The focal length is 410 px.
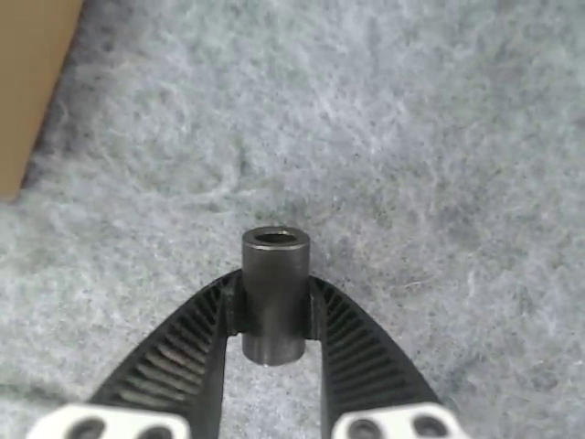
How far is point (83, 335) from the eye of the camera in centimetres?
13.3

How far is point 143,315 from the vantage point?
0.13 meters

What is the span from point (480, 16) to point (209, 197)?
0.313 ft

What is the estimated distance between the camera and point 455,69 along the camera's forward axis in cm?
12.1

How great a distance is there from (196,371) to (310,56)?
0.291ft

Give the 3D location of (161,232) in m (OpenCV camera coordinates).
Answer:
(-0.043, 0.004, 0.127)

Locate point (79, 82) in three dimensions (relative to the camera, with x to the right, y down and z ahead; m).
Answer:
(-0.064, -0.039, 0.118)

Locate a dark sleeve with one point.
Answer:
[274,274]

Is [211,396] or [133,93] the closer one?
[211,396]

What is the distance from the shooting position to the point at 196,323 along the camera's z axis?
0.333 feet

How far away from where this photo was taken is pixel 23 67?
0.10 metres

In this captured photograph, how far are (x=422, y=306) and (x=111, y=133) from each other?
110mm

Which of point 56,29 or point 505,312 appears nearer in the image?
point 56,29

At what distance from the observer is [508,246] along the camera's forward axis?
0.428 ft

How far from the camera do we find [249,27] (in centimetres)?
11.7

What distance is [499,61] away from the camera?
121 mm

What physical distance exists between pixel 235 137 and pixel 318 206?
0.106 ft

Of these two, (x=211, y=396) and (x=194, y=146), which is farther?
(x=194, y=146)
